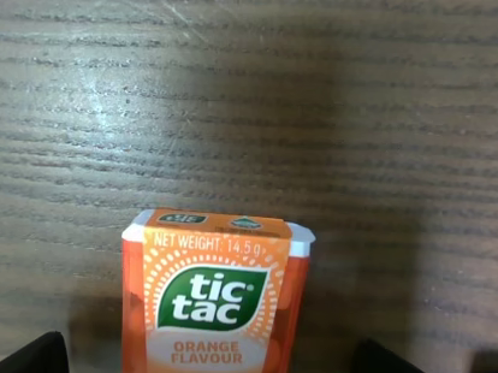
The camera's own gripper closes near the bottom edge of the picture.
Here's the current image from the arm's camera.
In the end effector's frame, what displacement reaches the orange box seen at (215, 266)? Use cm. Just the number. Use signs: + is left and up and forward. (-0.3, +3.2, -0.5)
